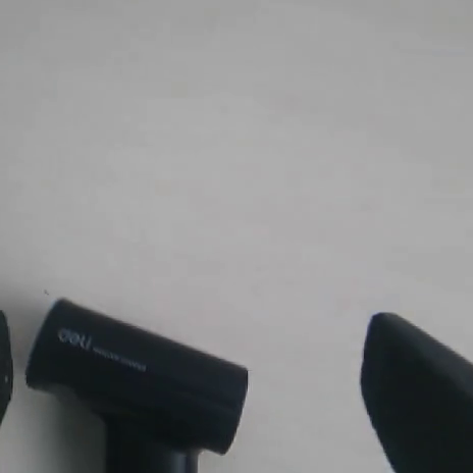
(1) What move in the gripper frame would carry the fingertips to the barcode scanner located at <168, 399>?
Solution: left by 0.8 cm, down by 7.6 cm, forward by 7.1 cm
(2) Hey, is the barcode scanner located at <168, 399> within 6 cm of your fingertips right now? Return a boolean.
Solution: false
